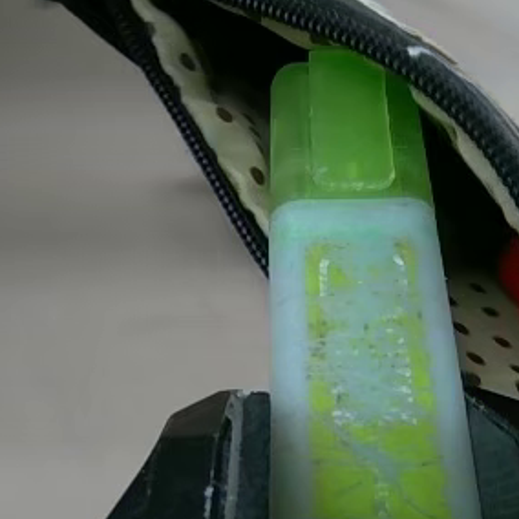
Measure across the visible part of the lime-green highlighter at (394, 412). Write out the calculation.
Real span ≈ 2.3 cm
Endpoints: (271, 421), (464, 408)
Span in pixels = √((464 − 271)² + (421 − 408)²) = 193 px
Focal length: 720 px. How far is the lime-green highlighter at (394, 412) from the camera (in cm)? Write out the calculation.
Depth = focal length × real span / span in pixels = 720 × 2.3 / 193 = 8.6 cm
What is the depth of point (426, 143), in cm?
11.6
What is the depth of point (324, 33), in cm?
10.9
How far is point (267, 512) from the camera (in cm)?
7.1
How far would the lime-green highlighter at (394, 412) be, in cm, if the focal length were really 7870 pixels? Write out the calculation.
Depth = focal length × real span / span in pixels = 7870 × 2.3 / 193 = 93.8 cm
